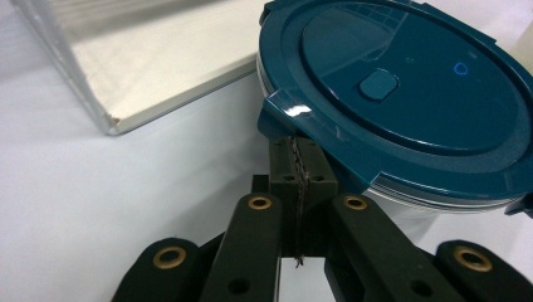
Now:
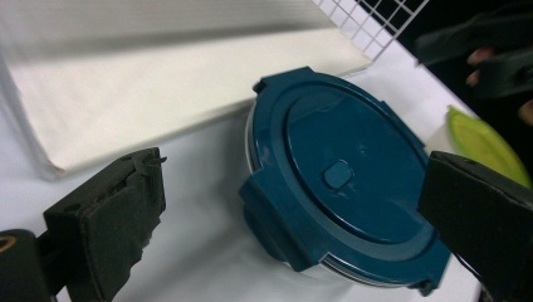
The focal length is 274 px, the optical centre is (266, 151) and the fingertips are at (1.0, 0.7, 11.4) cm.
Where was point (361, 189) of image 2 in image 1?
[414, 96]
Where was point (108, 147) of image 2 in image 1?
[158, 97]
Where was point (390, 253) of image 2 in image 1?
[474, 165]
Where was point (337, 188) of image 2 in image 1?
[380, 98]
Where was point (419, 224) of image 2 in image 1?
[509, 126]
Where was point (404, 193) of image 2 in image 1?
[476, 93]
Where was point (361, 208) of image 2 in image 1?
[420, 118]
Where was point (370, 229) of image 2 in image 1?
[438, 140]
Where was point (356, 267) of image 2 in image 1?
[427, 186]
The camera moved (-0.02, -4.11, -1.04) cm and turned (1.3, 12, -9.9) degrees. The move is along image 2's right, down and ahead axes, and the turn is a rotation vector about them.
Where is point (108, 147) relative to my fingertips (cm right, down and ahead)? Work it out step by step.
In image 1: (158, 97)
Lens distortion: small
With the camera's turn undone = (158, 97) rotated by (-1.3, -12, 9.9) degrees = (98, 73)
Parallax in y = 73 - 147 = -74 px
Pixels from centre = 73 - 151 = -78 px
Depth = (focal length * move down - pixels from centre * move ahead) / parallax = (274 * (-4.11) - (-78) * (-1.04)) / (-74) = (-1126.14 - 81.12) / (-74) = -1207.26 / (-74) = 16.3 cm
Right of the camera = (x - centre x) * depth / focal length = (108 - 266) * 16.3 / 274 = -9.4 cm
Down from the camera = (y - centre y) * depth / focal length = (147 - 151) * 16.3 / 274 = -0.2 cm
From the fingertips = (right, down, depth) - fingertips = (-9.4, -0.2, 16.3) - (1.0, 0.7, 11.4) = (-10.4, -0.9, 4.9) cm
Would the fingertips close on that exact spot? no
